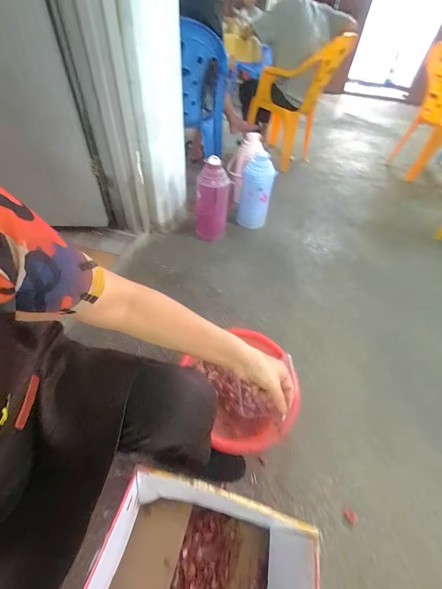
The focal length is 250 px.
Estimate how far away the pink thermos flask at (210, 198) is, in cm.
121.4
